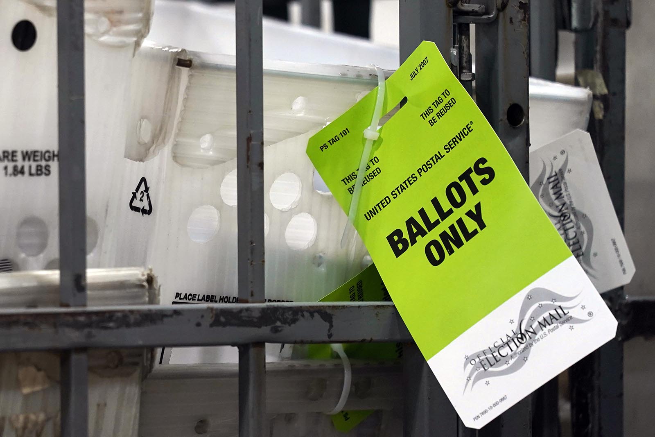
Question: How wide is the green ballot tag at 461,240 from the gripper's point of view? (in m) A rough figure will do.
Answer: 0.09 m

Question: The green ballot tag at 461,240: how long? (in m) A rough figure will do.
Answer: 0.18 m

